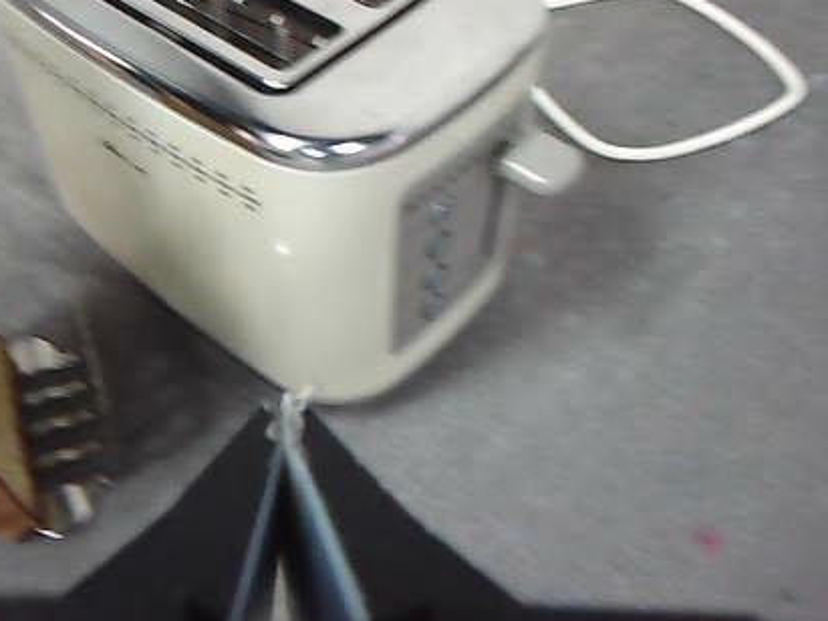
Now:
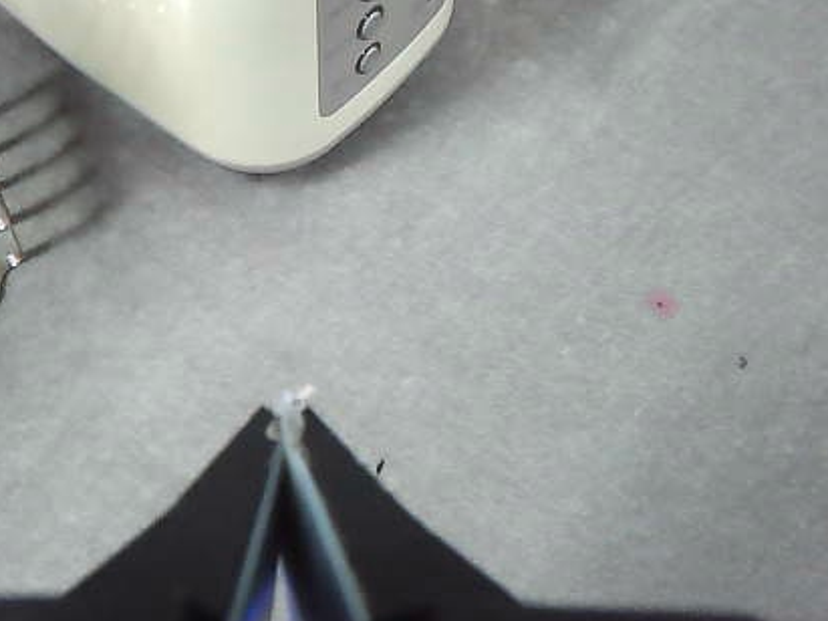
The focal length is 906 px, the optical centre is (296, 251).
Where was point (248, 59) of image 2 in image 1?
[333, 306]
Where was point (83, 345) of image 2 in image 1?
hidden
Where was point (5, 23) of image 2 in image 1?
[112, 272]
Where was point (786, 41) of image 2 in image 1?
[804, 302]
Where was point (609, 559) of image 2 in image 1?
out of view
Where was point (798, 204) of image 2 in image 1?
out of view
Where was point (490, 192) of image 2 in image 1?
[543, 430]
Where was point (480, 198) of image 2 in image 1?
[534, 435]
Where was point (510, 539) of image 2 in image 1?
out of view
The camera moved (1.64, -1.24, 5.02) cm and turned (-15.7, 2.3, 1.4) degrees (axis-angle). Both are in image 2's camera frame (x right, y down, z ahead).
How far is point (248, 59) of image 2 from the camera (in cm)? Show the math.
In image 1: (333, 306)
Lens distortion: small
Corrected for the turn = (333, 306) rotated by (15.7, -2.3, -1.4) degrees = (295, 54)
Parallax in x = 295 - 248 = 47 px
Pixels from centre = 295 - 296 = -1 px
Depth = (focal length · move right - pixels from centre · move ahead) / parallax = (906 · 1.64 - (-1) · 5.02) / 47 = (1485.84 - (-5.02)) / 47 = 1490.86 / 47 = 31.7 cm
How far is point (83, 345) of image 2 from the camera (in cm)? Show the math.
In image 1: hidden, so can't triangulate
Depth ≈ 37.6 cm
